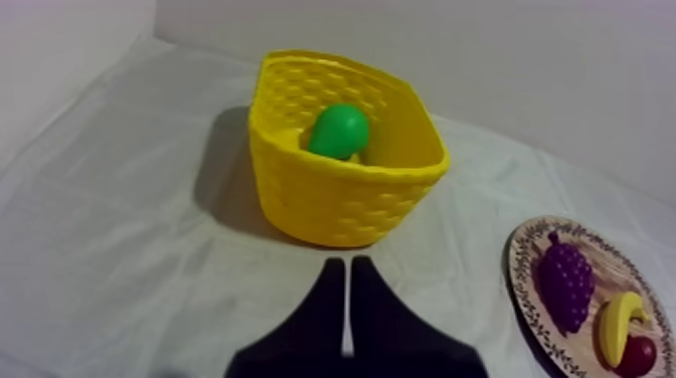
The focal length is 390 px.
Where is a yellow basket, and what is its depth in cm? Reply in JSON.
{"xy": [334, 201], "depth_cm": 32.4}
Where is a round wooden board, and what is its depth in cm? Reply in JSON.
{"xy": [571, 349], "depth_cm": 34.7}
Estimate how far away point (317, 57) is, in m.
0.47
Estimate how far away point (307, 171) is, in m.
0.30
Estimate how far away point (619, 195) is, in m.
0.72
